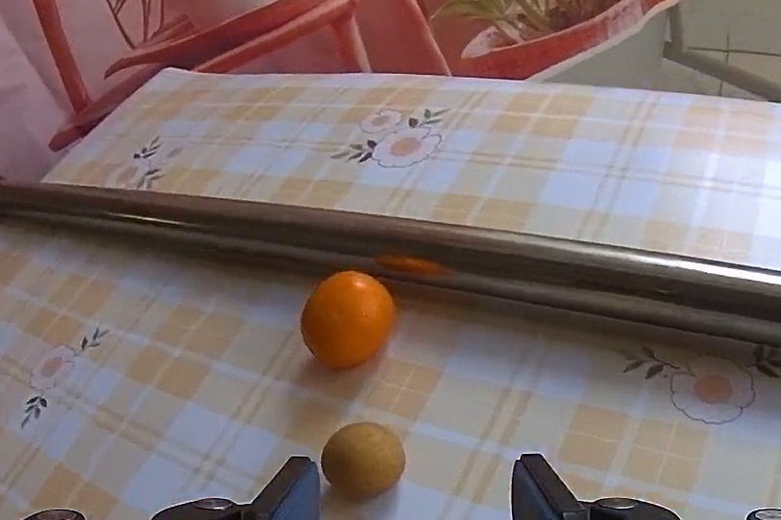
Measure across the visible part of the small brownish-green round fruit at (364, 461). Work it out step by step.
Real size ≈ 2.7 cm
Opposite edges: (347, 424), (379, 494)
Apparent size = √((379 - 347)² + (494 - 424)²) = 77 px
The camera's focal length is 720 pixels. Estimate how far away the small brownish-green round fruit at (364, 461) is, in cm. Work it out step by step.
Depth = focal length · real size / apparent size = 720 · 2.7 / 77 = 25.2 cm
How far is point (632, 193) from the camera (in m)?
0.324
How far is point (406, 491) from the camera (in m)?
0.248
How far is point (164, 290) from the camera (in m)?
0.368
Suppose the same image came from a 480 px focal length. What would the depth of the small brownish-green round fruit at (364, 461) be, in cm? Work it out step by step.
Depth = focal length · real size / apparent size = 480 · 2.7 / 77 = 16.8 cm
